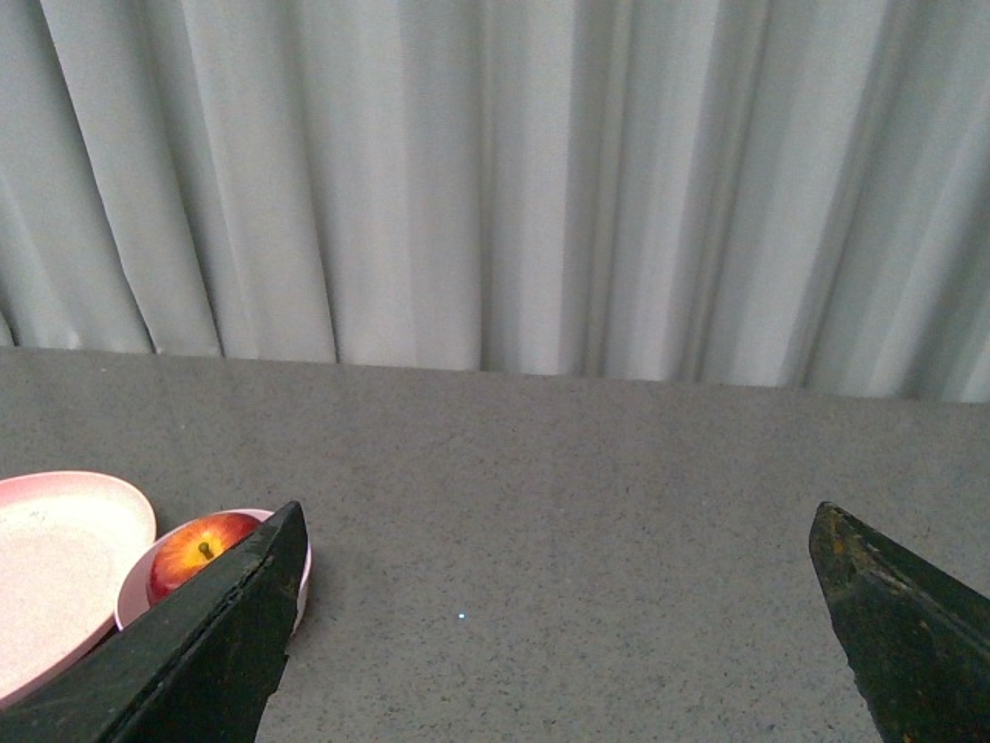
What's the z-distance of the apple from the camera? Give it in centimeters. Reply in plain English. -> The apple lies at roughly 39.7 cm from the camera.
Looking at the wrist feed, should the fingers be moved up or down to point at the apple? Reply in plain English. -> In the gripper's camera frame, the direction toward the apple is down.
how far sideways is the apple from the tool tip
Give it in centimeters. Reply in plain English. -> Taken left-right from the claw, the apple is located 19.4 cm to the left.
